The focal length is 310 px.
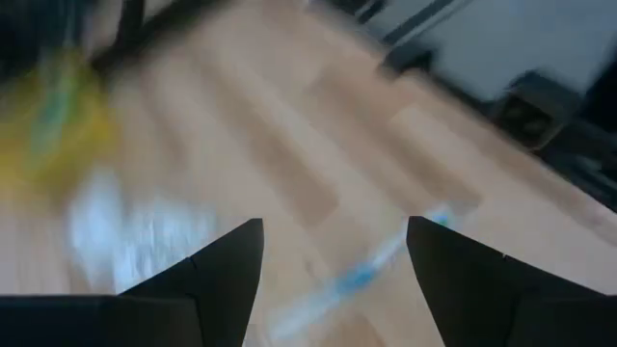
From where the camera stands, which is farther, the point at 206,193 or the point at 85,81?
the point at 85,81

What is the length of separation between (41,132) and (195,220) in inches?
8.76

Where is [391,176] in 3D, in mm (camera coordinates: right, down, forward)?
(68, 0, 262)

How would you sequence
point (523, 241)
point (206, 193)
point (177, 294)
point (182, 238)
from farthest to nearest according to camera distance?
point (206, 193)
point (182, 238)
point (523, 241)
point (177, 294)

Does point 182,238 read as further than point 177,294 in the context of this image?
Yes

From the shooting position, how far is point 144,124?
0.363 m

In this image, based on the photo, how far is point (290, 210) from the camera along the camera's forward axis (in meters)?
0.269

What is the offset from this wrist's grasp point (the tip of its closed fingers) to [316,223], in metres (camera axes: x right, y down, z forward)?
(-0.005, 0.019, 0.149)

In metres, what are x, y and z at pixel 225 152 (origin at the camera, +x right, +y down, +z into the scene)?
(-0.087, -0.024, 0.316)

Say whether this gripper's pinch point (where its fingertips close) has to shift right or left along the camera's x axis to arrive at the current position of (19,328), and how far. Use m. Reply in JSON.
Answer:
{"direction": "left", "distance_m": 0.043}

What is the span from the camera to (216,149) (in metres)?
0.320

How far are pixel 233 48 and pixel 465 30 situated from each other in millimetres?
263

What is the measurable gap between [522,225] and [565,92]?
0.095 meters

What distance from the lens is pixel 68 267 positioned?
0.297m

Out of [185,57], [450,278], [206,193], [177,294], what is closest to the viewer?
[177,294]

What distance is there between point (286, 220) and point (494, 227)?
0.159 metres

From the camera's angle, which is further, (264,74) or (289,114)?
(264,74)

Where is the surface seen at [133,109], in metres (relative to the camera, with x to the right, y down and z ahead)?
(-0.217, -0.082, 0.380)

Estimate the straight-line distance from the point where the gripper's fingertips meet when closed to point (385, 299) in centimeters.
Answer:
13.8

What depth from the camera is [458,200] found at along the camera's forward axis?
0.240m

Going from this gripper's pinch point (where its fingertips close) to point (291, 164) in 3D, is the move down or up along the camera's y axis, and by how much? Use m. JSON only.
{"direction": "up", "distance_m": 0.030}

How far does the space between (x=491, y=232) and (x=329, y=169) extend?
13.5 centimetres

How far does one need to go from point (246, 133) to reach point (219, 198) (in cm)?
7.3

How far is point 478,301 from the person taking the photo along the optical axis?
69 mm

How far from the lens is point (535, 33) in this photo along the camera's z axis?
29.8 centimetres

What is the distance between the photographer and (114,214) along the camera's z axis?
0.311 meters

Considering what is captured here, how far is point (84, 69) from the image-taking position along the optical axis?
382 millimetres
